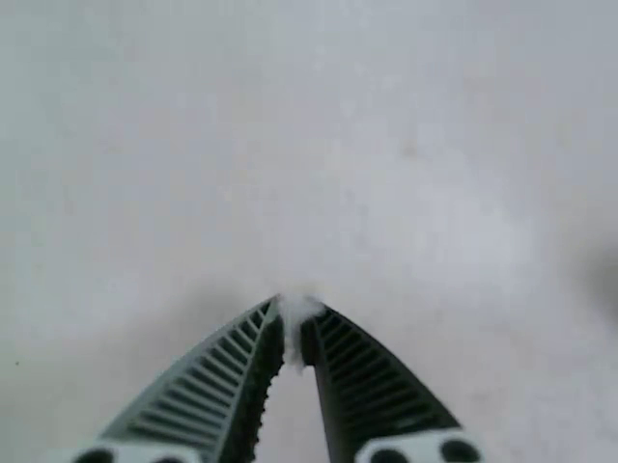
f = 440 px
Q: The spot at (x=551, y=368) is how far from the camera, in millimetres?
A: 143 mm
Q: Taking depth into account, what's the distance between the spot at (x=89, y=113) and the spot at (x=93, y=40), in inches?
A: 0.8 in
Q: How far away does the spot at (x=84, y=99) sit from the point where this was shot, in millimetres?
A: 126 mm
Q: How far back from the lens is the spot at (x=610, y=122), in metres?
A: 0.131 m
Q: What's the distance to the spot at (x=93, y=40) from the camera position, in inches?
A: 4.9 in
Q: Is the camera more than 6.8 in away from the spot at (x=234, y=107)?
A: Nope
